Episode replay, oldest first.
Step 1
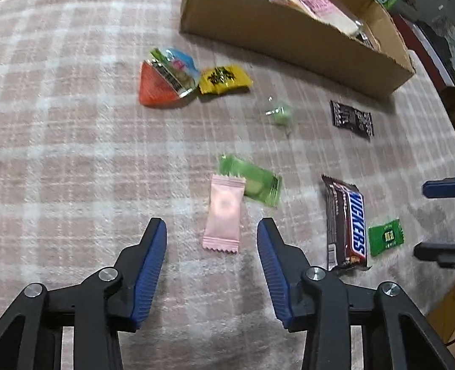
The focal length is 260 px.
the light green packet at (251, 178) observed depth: 178 millimetres
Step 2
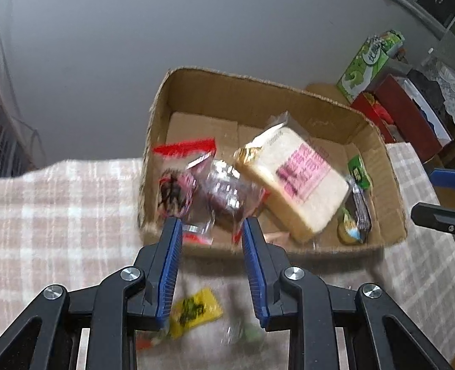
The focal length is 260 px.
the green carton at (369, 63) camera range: 714 millimetres
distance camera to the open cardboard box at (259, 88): 260 millimetres
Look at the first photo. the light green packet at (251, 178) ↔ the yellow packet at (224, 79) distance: 79 millimetres
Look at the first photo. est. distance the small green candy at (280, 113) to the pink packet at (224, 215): 91 millimetres
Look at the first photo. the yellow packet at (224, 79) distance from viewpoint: 187 millimetres
